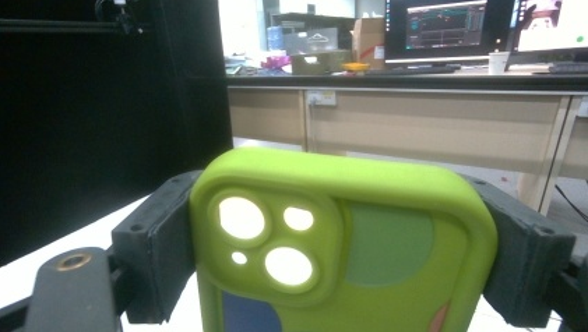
Query: Roughly how much farther back than the point at column 342, row 219 is the point at column 476, row 112 in m?
Result: 1.304 m
Query: how far away is the point at column 228, row 265 from the camera in this shot
Use m.
Result: 0.084 m
Query: Looking at this photo, is the lime-green phone case seen at column 348, row 243 farther from the camera than the point at column 13, row 55? Reply YES or NO.
Result: NO
Query: Work out how far the point at column 458, row 229 is from the camera's viewpoint. Use m.
Result: 0.072 m
Query: I want to know how far the point at column 295, row 237 is from the camera. Use m.
Result: 0.078 m
Query: depth from camera for the point at column 221, row 255
Use m.
Result: 0.083 m
